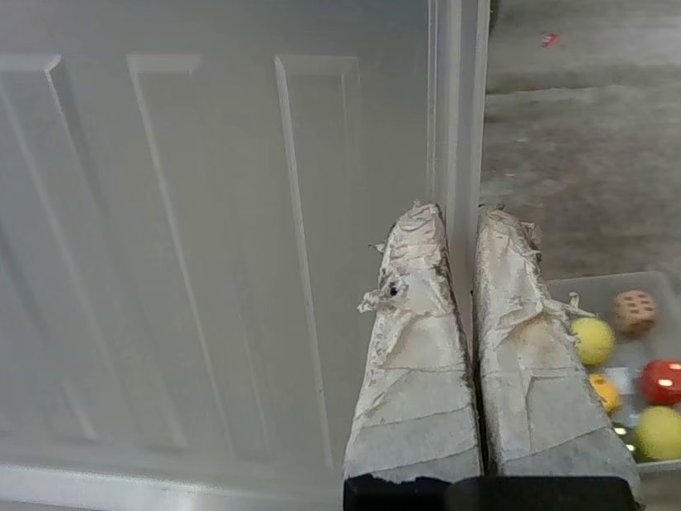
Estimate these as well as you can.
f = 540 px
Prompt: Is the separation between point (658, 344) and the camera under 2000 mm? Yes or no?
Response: Yes.

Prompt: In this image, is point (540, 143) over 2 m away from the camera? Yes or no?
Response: No.

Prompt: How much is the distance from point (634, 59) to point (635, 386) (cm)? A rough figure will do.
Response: 83 cm.

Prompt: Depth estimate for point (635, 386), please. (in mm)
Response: 688 mm.

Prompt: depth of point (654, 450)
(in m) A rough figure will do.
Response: 0.60 m.

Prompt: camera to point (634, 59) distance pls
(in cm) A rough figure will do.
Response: 114 cm.

